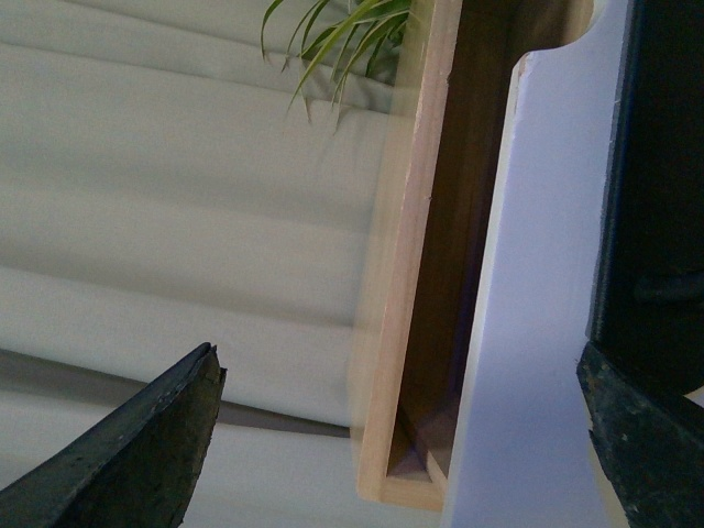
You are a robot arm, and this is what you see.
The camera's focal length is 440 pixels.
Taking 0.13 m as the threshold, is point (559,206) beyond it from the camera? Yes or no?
No
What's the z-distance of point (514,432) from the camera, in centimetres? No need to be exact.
Approximately 10 cm
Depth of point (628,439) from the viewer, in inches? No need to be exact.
Approximately 3 in
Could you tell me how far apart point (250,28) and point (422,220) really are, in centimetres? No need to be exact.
Approximately 38 cm
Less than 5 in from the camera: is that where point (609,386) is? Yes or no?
Yes
